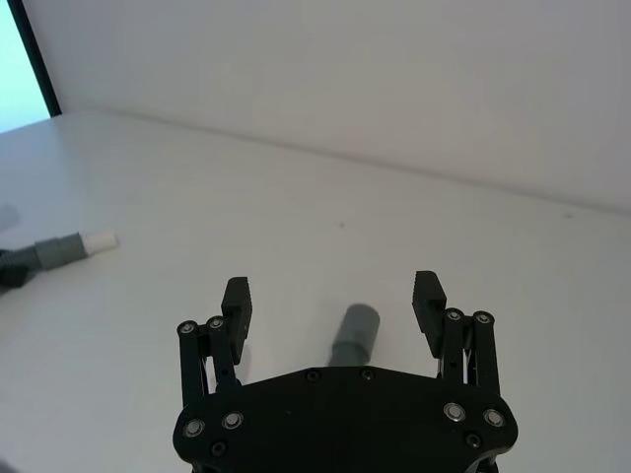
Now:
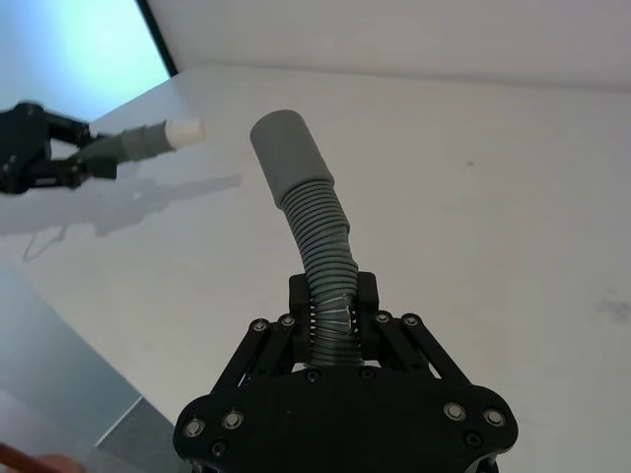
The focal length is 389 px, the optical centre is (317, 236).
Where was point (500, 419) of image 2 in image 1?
on the gripper
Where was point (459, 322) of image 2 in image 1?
hidden
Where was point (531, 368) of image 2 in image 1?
hidden
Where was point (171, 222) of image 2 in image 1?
hidden
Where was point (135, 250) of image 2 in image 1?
out of view
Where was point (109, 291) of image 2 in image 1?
out of view
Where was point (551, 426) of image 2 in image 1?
hidden
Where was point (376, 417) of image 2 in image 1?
on the gripper
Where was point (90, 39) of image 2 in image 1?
out of view
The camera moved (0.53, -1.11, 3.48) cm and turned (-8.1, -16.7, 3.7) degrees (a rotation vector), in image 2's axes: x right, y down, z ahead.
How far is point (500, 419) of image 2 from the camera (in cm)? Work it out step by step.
Match in image 1: it moves with the camera, so can't triangulate
Estimated depth ≈ 10.3 cm
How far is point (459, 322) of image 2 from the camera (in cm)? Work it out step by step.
Match in image 1: hidden, so can't triangulate
Estimated depth ≈ 30.3 cm
